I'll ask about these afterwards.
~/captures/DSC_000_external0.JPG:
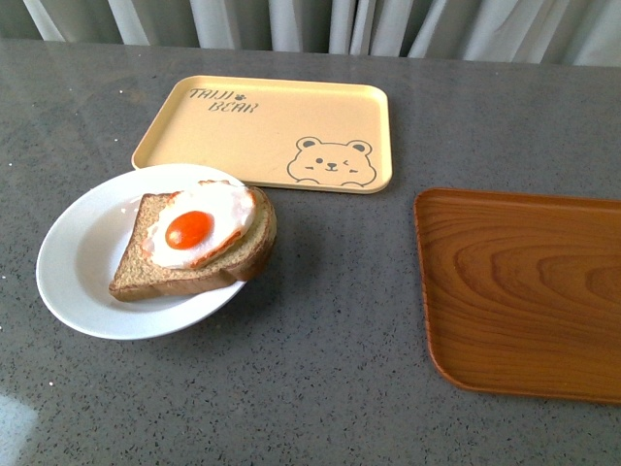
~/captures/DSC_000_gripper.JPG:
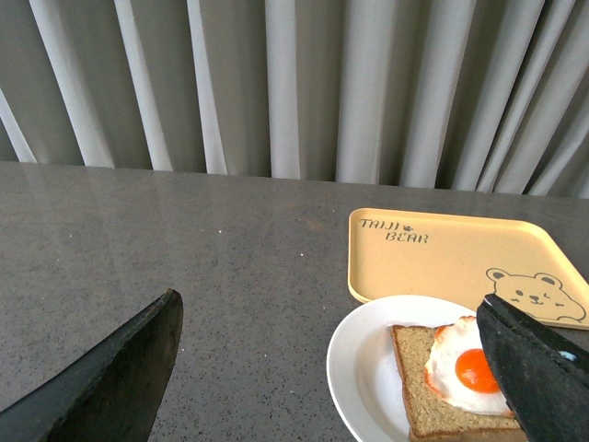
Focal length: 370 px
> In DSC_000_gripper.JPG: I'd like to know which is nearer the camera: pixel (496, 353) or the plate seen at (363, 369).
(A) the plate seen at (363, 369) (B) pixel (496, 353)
B
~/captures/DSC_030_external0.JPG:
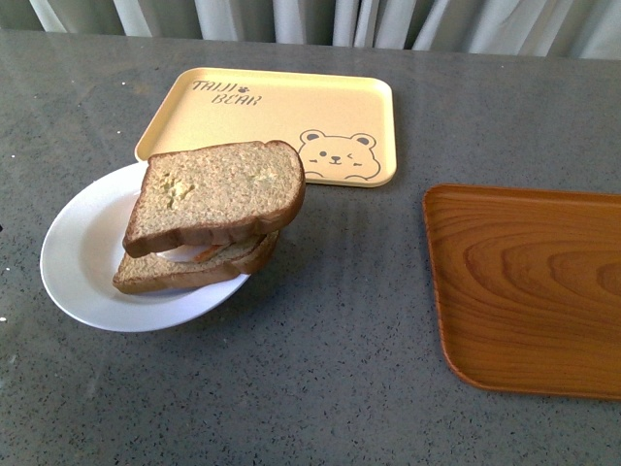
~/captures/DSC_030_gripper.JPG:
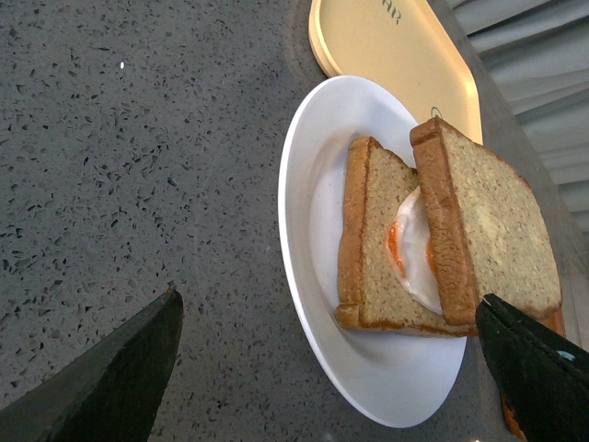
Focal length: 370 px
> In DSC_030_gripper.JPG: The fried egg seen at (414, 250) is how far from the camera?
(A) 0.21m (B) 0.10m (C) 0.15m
A
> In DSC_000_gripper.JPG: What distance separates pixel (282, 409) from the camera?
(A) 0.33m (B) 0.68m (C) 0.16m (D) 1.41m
A
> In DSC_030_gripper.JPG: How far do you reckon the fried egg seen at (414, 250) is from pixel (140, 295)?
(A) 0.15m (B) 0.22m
A
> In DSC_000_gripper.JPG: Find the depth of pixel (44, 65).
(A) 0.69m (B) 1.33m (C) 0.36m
A
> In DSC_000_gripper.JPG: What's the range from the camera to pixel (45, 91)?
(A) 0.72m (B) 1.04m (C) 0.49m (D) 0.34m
A
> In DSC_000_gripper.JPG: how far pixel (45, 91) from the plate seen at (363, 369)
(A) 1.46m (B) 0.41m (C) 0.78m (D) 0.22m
C
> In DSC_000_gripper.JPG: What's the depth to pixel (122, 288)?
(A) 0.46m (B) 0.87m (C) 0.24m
A
